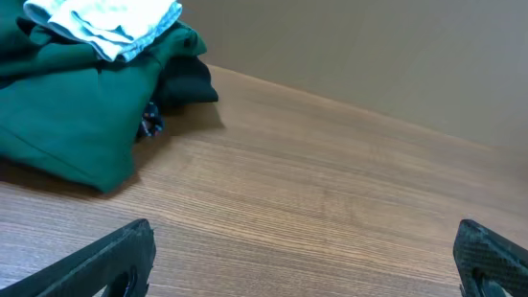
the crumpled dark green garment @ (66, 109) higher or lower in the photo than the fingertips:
higher
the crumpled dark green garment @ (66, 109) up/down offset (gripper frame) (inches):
down: 1.5
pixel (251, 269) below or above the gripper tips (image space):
below
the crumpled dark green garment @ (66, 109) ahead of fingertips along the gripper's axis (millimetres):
184
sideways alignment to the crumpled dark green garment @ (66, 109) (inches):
left: 8.5
